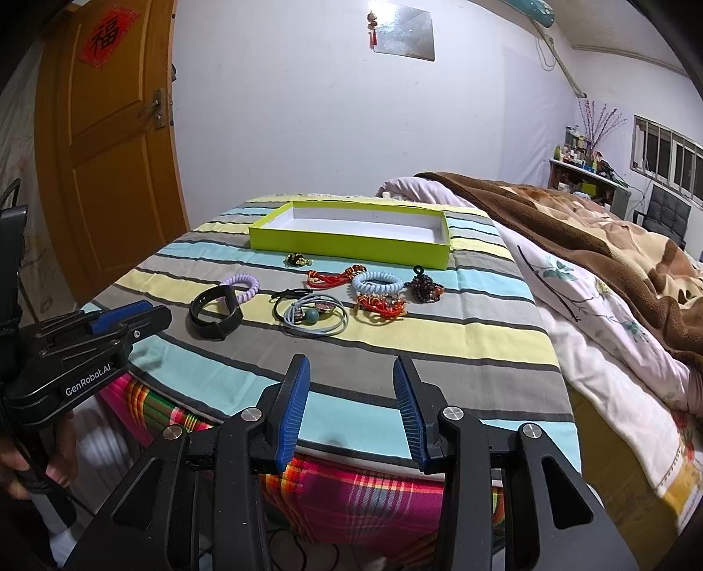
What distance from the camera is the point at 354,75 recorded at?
110.2 cm

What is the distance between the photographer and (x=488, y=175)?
1.622 m

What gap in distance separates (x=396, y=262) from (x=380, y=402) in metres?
0.201

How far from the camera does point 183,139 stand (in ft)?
3.491

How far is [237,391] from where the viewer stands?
177mm

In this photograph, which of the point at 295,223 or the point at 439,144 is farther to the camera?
the point at 439,144

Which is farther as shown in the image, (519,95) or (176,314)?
(519,95)

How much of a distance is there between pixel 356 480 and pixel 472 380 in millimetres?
113

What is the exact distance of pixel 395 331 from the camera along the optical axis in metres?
0.235

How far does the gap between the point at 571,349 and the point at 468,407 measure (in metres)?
0.346

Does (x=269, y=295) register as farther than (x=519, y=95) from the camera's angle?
No

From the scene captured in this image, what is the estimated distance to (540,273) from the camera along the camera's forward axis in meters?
0.432

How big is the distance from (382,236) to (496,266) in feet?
0.580

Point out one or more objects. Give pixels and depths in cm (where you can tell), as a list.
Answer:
- black band [215,312]
- orange door [110,153]
- pale blue coil tie [377,282]
- lime-green tray [346,244]: 33.8 cm
- striped cloth [439,338]: 22.6 cm
- purple coil tie [241,279]

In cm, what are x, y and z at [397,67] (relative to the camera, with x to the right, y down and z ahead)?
(27.3, -128.5, 110.8)

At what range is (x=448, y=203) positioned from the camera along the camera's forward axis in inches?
26.36

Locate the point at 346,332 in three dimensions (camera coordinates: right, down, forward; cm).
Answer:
(-0.3, 3.2, 23.4)

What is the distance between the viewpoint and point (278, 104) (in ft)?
3.647
